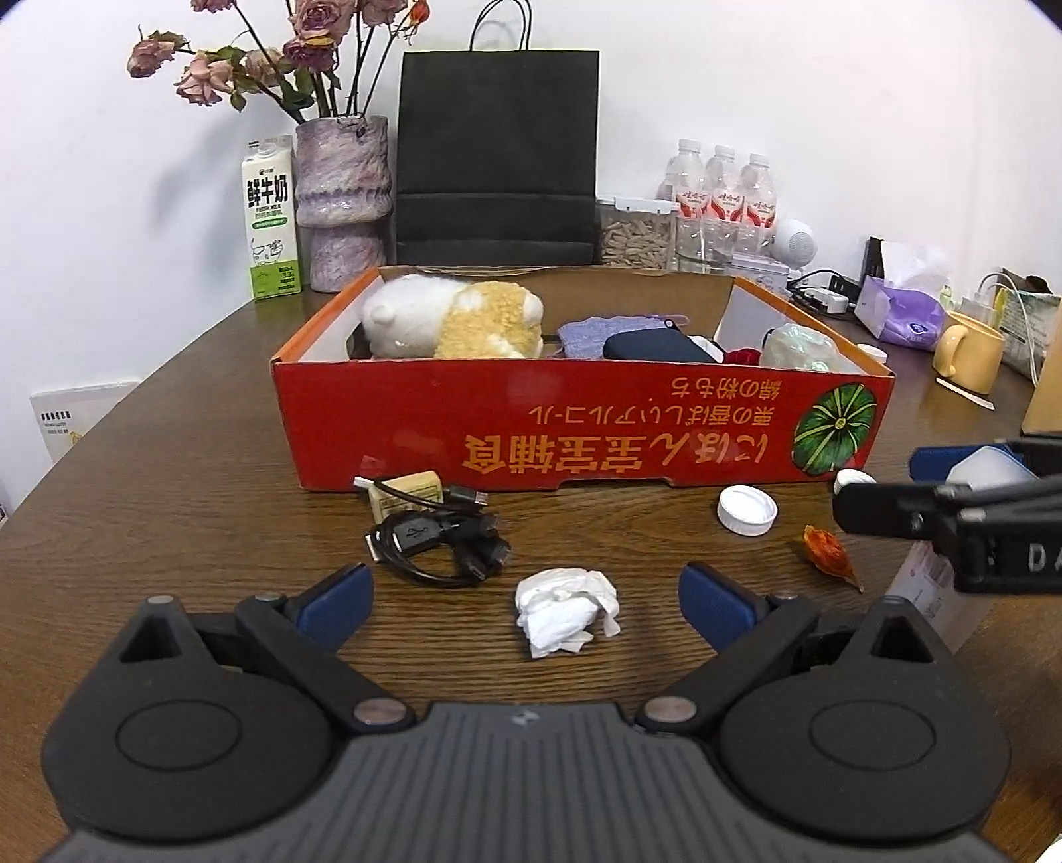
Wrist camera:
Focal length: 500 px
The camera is 14.9 cm above the table.
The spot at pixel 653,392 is 5.8 cm above the table.
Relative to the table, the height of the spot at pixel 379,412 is 4.9 cm.
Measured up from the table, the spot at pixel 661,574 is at 0.0 cm.
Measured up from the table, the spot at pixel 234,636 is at 7.2 cm.
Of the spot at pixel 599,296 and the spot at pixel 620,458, the spot at pixel 599,296 is higher.
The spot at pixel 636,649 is 0.0 cm above the table.
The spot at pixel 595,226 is 8.3 cm above the table.
